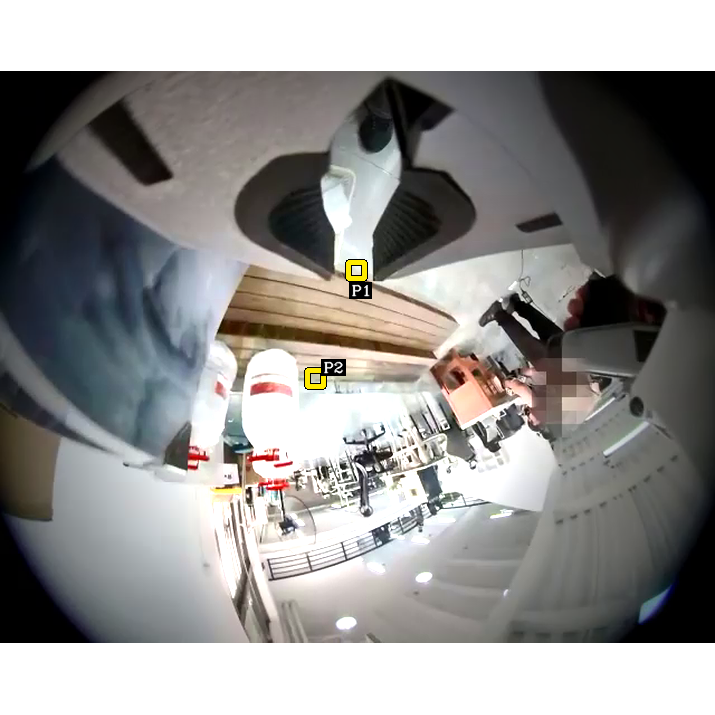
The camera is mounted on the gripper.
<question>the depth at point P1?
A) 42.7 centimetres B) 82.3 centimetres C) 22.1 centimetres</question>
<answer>B</answer>
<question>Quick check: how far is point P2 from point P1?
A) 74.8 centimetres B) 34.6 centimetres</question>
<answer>A</answer>
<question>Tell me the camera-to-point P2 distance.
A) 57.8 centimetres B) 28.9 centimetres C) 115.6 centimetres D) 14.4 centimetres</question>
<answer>C</answer>
